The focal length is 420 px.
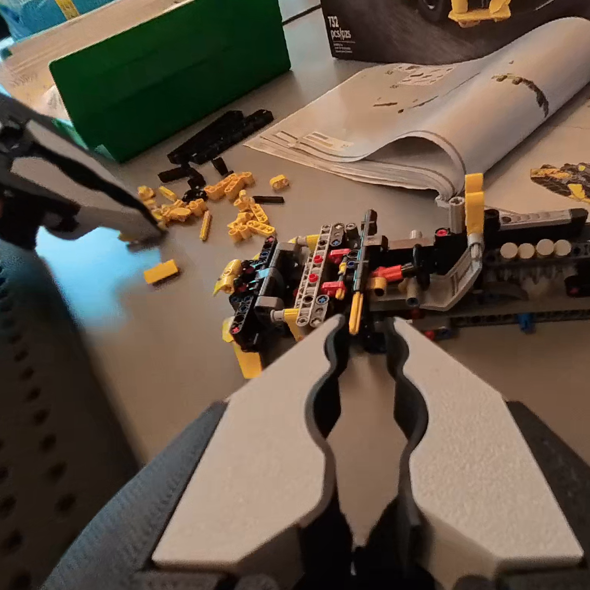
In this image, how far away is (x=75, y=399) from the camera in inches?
9.84

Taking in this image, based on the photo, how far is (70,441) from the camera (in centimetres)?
22.3

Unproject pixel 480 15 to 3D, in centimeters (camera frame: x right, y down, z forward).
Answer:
(18.0, -25.7, 41.9)

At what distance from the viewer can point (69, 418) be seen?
237 mm

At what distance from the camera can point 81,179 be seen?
0.376 m

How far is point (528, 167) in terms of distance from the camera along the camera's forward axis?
292 millimetres

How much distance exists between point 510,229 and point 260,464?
0.175 meters

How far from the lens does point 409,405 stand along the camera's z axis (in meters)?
0.096

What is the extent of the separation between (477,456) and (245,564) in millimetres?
45

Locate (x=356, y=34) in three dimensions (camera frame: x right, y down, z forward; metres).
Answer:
(0.083, -0.300, 0.553)

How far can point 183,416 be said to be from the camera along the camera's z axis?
0.775ft

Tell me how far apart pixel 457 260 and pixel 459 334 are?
1.54 inches

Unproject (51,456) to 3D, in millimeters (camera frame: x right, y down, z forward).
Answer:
(-115, 82, 218)

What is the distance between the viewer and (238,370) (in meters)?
0.248

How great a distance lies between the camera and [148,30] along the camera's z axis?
516mm
